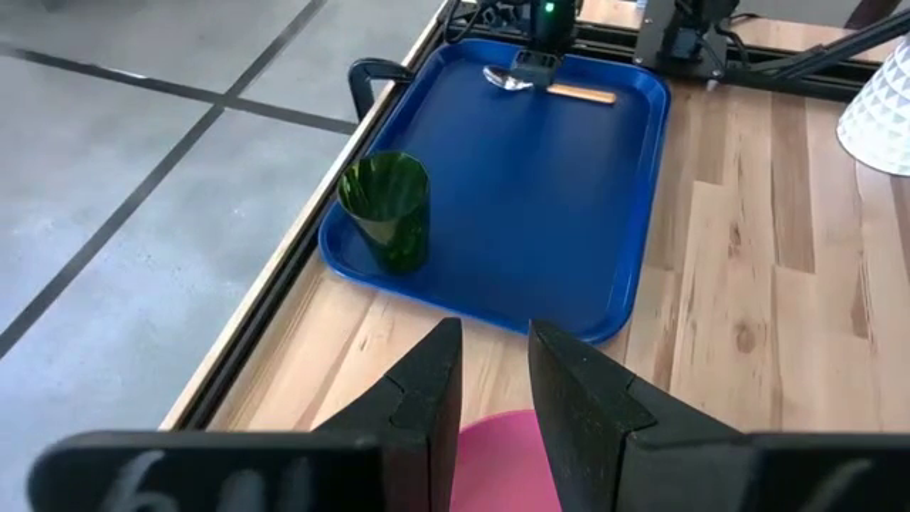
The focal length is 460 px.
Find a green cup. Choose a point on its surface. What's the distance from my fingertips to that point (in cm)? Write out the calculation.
Where the fingertips would meet: at (501, 340), depth ≈ 11.0 cm
Green cup: at (384, 184), depth ≈ 48.1 cm
Ahead = object depth - fingertip depth = 48.1 - 11.0 = 37.1 cm
Right of the fingertips ≈ -8.7 cm
Down from the fingertips ≈ -9.8 cm
Total distance = √(ahead² + right² + down²) = √(37.1² + (-8.7)² + (-9.8)²) = 39.3 cm
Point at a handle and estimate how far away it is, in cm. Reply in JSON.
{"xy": [367, 70], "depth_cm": 67.0}
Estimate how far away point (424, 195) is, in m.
0.446
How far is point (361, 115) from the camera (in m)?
0.736
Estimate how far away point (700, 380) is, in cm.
44.1
